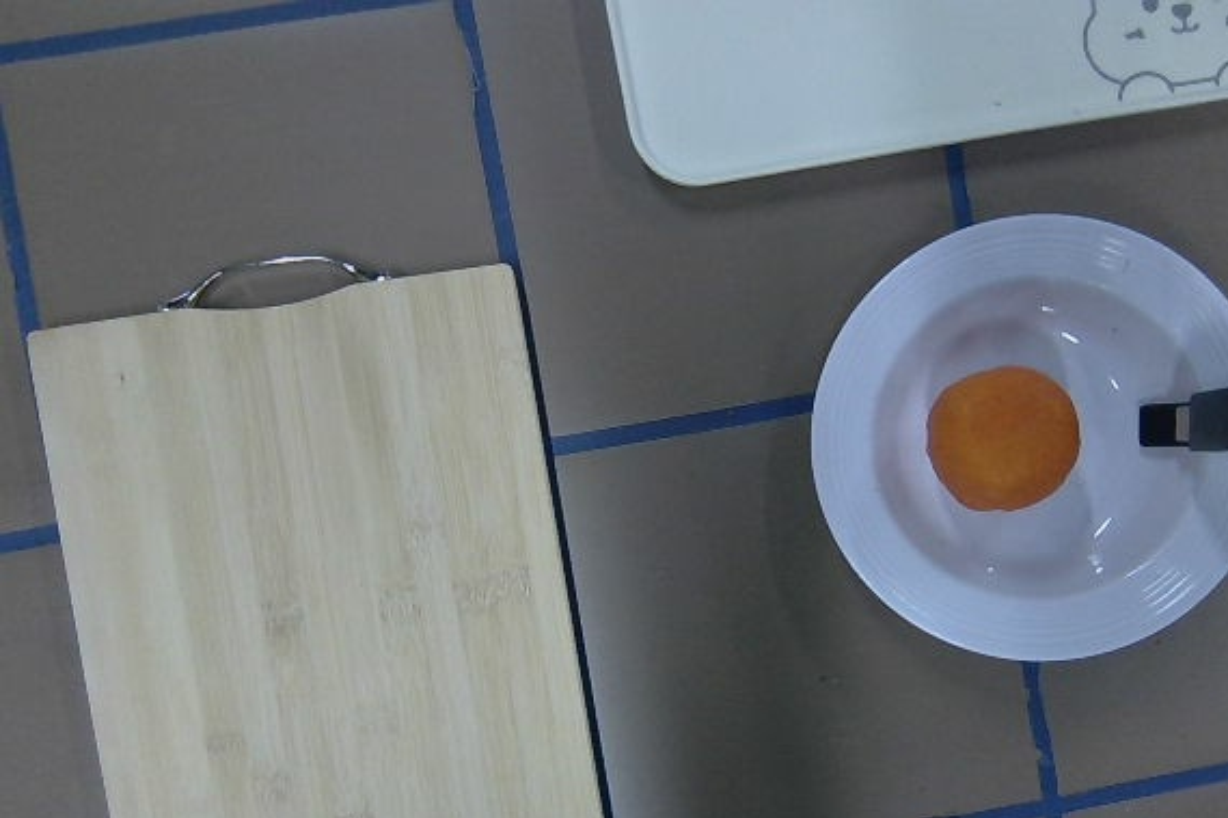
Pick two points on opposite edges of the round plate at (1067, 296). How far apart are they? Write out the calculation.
Actual size ≈ 22.7 cm
Edges: (1041, 216), (1041, 659)
Apparent size = 659 - 216 = 443 px
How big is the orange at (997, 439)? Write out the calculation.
Actual size ≈ 7.1 cm
Edges: (929, 439), (1078, 439)
Apparent size = 1078 - 929 = 149 px
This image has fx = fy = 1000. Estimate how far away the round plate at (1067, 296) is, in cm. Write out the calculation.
Depth = focal length × actual size / apparent size = 1000 × 22.7 / 443 = 51.2 cm
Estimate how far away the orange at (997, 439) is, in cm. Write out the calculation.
Depth = focal length × actual size / apparent size = 1000 × 7.1 / 149 = 47.7 cm
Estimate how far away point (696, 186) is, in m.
0.525
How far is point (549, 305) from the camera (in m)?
0.522
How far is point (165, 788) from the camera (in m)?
0.505
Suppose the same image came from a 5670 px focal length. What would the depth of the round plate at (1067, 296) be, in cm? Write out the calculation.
Depth = focal length × actual size / apparent size = 5670 × 22.7 / 443 = 290.5 cm
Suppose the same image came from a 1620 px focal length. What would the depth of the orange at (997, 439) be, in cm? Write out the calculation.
Depth = focal length × actual size / apparent size = 1620 × 7.1 / 149 = 77.2 cm
